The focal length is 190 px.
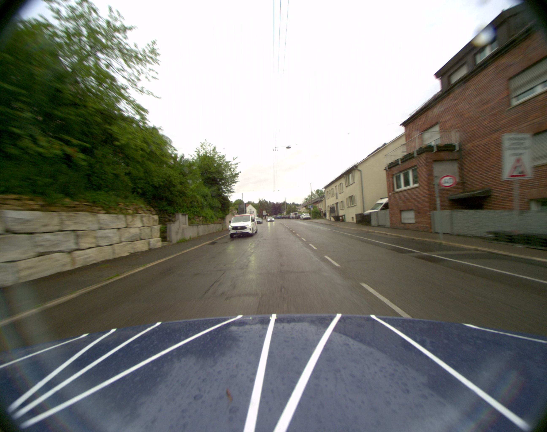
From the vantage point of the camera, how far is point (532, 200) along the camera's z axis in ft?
26.7

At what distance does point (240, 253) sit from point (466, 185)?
13.1 metres

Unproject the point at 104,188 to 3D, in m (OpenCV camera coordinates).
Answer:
(-8.51, -1.49, 9.60)

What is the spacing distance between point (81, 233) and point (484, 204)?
18.4m

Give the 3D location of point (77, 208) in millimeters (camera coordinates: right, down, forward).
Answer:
(-7740, -359, 7537)

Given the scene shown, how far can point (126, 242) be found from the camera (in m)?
9.04

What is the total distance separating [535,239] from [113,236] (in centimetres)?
1578

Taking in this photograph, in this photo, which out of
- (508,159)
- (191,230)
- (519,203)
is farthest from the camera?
(191,230)

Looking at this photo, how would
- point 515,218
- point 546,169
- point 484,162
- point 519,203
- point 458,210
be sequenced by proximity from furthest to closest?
point 458,210
point 484,162
point 519,203
point 546,169
point 515,218

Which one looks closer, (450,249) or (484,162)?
(450,249)

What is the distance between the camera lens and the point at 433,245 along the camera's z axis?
8900 millimetres

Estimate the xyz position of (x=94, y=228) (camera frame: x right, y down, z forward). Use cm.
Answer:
(-720, 43, 766)

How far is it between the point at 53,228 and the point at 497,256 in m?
14.6

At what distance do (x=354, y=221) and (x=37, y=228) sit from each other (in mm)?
24101

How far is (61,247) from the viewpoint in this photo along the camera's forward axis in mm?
6389

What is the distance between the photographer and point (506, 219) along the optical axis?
7.47m

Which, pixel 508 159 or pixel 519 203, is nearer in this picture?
pixel 508 159

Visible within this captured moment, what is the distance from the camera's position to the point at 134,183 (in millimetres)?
12209

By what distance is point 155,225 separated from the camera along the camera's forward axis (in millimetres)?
11375

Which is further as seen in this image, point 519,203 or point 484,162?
point 484,162

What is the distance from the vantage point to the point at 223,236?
17.4 meters

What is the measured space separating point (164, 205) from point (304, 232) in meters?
11.8

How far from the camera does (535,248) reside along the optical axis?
20.6ft
